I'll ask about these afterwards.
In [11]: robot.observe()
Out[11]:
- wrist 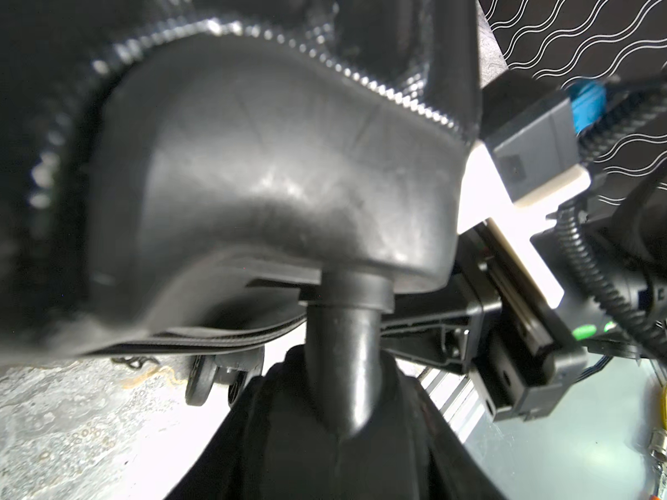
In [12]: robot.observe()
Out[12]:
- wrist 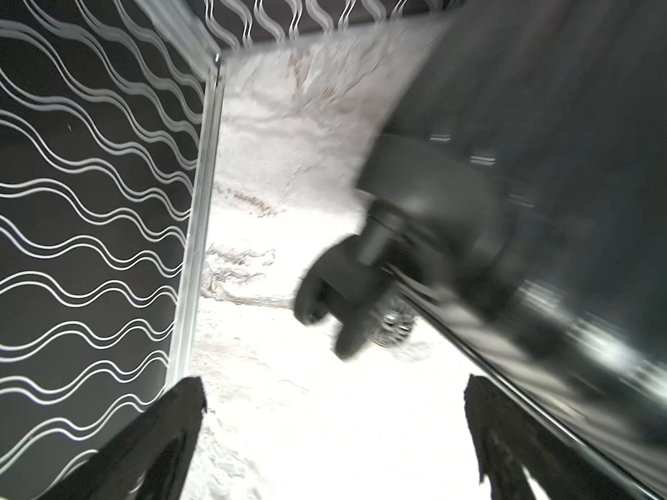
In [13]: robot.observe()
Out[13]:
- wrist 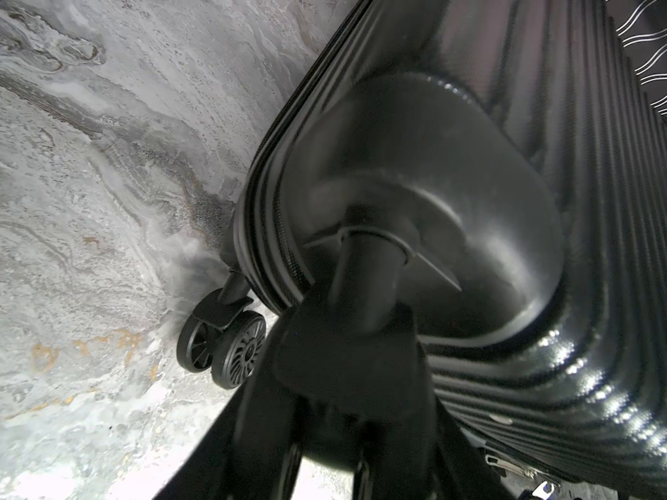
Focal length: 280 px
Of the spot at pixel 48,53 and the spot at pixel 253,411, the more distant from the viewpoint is the spot at pixel 48,53.
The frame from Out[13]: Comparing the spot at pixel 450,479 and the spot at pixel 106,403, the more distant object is the spot at pixel 106,403.
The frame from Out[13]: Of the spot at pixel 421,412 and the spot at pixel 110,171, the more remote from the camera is the spot at pixel 110,171.
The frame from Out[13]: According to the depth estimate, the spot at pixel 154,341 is 8.6 inches from the camera.
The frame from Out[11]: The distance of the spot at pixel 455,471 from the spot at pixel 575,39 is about 27.3 inches.
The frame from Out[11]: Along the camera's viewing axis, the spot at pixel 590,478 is 17.2 inches out.
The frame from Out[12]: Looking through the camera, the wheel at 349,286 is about 5.3 inches away.
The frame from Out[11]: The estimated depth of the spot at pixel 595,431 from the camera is 18.1 inches.
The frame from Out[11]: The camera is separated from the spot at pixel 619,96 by 3.4 inches.
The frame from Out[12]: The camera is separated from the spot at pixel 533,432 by 2.7 inches.
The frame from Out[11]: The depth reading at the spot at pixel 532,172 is 3.4 inches.
